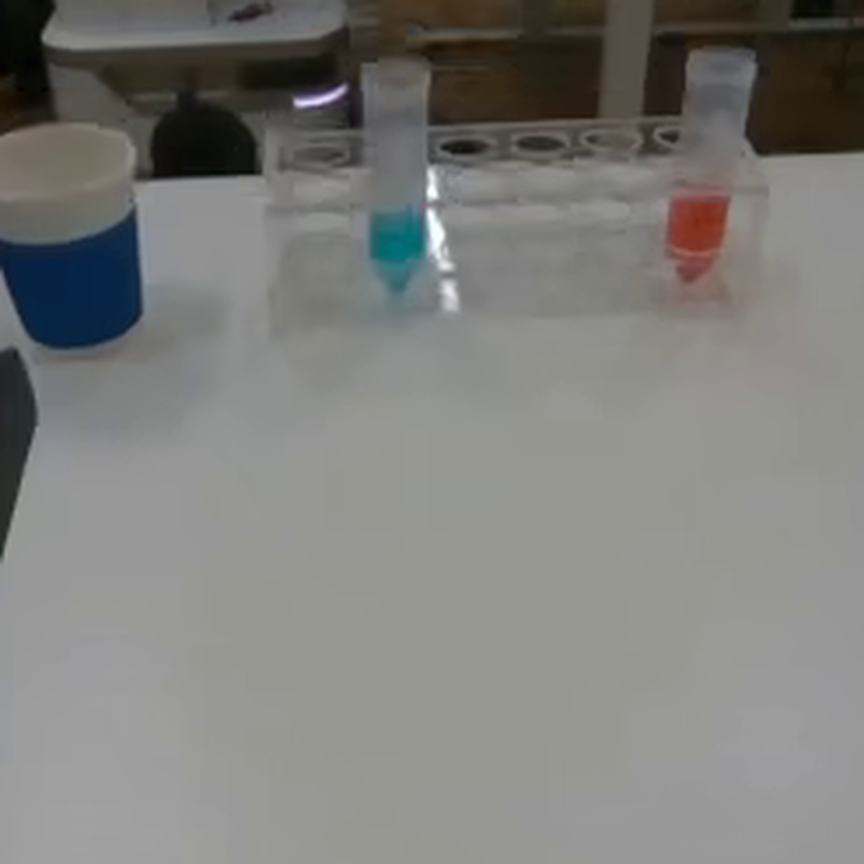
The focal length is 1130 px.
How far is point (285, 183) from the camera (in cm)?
55.1
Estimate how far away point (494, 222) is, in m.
0.583
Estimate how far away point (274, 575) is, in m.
0.440
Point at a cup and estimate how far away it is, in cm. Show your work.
Pixel: (50, 173)
Endpoints: (47, 128), (58, 348)
Span in the image = √((58 - 47)² + (348 - 128)²) = 220 px
True span ≈ 10.5 cm
Depth = focal length × true span / span in the image = 1130 × 10.5 / 220 = 53.9 cm
